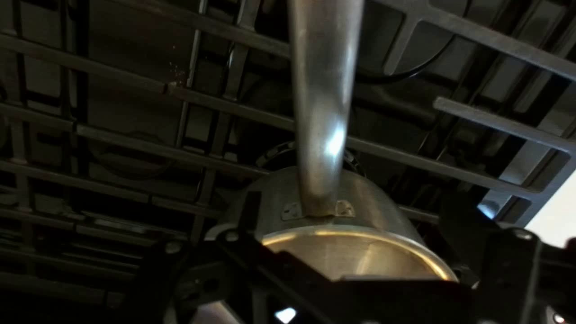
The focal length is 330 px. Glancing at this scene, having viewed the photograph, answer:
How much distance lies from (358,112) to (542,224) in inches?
9.83

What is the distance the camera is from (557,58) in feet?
0.776

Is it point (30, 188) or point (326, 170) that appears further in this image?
point (30, 188)

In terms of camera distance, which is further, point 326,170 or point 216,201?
point 216,201

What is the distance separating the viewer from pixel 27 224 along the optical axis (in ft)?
0.991

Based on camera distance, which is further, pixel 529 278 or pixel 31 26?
pixel 31 26

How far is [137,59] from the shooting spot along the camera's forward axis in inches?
10.15

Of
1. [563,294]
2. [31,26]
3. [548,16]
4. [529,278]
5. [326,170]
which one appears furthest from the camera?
[548,16]

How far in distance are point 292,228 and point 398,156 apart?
0.443 ft

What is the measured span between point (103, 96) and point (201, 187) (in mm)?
109

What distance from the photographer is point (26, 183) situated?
0.919 feet

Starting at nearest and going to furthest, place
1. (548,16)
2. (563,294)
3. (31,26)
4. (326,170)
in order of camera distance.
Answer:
(563,294) → (326,170) → (31,26) → (548,16)

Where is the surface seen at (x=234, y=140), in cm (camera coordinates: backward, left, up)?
(-27.8, 4.7, 2.0)

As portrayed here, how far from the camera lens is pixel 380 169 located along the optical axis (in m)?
0.329

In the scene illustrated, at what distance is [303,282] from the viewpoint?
0.085 meters

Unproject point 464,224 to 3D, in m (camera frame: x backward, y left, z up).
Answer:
(-0.138, -0.073, -0.025)

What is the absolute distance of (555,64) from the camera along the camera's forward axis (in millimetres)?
239

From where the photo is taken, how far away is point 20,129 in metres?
0.255

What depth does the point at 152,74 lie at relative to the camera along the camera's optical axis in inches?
10.40

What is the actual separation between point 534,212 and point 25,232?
47.4cm

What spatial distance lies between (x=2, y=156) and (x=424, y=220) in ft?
1.210

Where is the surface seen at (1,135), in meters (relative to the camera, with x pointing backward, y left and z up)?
(-0.262, 0.229, 0.023)

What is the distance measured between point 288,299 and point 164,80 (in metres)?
0.234
